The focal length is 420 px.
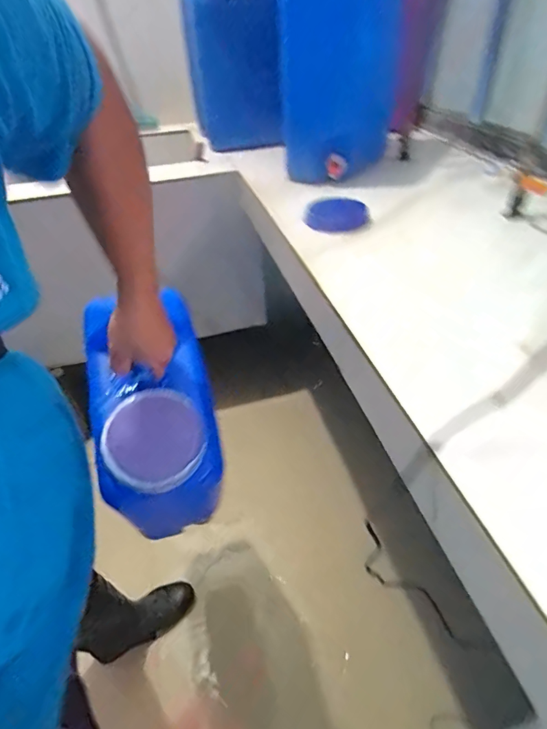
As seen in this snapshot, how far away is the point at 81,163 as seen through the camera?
0.434m

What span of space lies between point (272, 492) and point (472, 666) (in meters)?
0.796

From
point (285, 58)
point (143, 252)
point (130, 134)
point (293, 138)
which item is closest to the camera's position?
point (130, 134)

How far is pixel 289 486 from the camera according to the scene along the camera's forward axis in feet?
5.235

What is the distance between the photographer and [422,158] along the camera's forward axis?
4.305ft

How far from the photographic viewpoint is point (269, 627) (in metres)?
1.379

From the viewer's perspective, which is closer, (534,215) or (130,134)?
(130,134)

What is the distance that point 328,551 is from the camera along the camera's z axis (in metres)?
1.471

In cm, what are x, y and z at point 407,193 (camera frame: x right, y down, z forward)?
(30.1, -38.6, 94.6)

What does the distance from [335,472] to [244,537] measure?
416 millimetres

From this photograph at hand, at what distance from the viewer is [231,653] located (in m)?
1.348

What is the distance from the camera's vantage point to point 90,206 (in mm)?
458

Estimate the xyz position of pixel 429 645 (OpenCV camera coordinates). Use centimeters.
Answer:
(41.5, 74.7, 111.4)

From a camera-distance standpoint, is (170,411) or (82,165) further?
(170,411)

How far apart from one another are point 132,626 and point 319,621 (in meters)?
0.593

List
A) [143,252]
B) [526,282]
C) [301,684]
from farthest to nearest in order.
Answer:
[301,684], [526,282], [143,252]

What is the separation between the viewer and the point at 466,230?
861 mm

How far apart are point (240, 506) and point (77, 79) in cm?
148.9

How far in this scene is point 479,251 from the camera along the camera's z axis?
83.2 cm

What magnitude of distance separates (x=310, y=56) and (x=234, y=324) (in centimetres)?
76.4

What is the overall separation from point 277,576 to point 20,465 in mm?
1284

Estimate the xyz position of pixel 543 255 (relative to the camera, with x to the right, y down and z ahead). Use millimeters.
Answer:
(472, -191, 735)

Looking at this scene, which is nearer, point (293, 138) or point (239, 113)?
point (293, 138)
